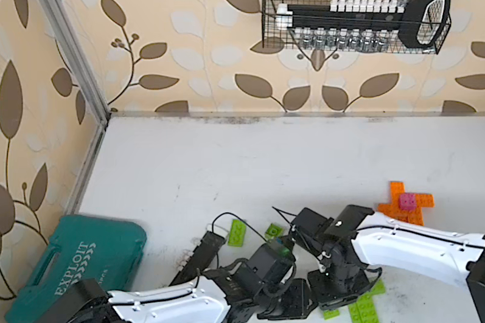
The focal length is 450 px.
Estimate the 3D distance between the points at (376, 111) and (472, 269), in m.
0.800
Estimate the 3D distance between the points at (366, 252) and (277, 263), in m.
0.146
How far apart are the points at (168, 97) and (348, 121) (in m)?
0.492
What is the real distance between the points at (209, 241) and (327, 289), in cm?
31.1
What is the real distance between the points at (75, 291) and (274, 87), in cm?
81.1
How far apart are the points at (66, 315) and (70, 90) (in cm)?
80.5
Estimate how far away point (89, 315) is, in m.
0.498
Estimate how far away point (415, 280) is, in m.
0.929
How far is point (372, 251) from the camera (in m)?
0.619
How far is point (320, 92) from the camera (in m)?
1.214
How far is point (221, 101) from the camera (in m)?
1.238
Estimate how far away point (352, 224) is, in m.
0.650
